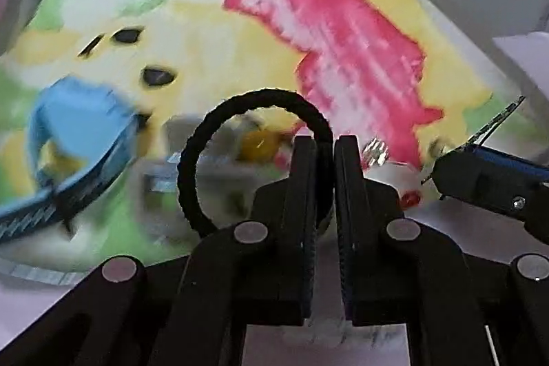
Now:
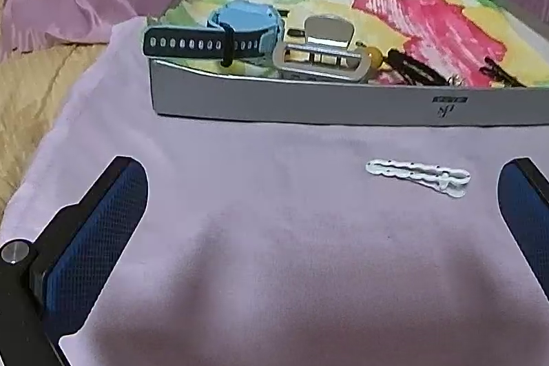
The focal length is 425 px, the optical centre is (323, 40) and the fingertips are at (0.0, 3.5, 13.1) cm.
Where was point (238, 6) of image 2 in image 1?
[69, 97]
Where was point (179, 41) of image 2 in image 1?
out of view
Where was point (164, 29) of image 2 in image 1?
out of view
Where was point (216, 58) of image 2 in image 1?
[52, 222]
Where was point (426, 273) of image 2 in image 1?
out of view
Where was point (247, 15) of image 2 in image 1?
[82, 117]
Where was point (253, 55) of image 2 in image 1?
[99, 191]
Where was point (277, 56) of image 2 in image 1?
[131, 192]
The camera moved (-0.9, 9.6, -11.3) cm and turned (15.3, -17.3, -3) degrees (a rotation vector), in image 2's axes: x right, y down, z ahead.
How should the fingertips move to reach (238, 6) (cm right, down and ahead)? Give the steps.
Same point in image 1: (69, 97)
Lens distortion: noticeable, but triangulation still works here
Without the rotation = (69, 97) rotated by (-15.3, 17.3, 3) degrees = (205, 196)
Disparity in y = 196 - 6 = 190 px
Pixels from centre = 196 - 40 = 156 px
Depth = (focal length · move down - pixels from centre · move ahead) / disparity = (425 · 9.6 - 156 · (-11.3)) / 190 = (4080 - (-1762.8)) / 190 = 5842.8 / 190 = 30.8 cm
Right of the camera ≈ -6.3 cm
Down from the camera ≈ -2.5 cm
Offset = (right, down, depth) - fingertips = (-6.3, -2.5, 30.8) - (0.0, 3.5, 13.1) = (-6.3, -6.0, 17.7) cm
Between the fingers? no
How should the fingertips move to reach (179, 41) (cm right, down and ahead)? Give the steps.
Same point in image 1: out of view, so can't triangulate
Depth by eye ≈ 23.2 cm
Right of the camera ≈ -8.2 cm
Down from the camera ≈ 0.0 cm
Offset = (right, down, depth) - fingertips = (-8.2, 0.0, 23.2) - (0.0, 3.5, 13.1) = (-8.2, -3.5, 10.1) cm
Between the fingers? no
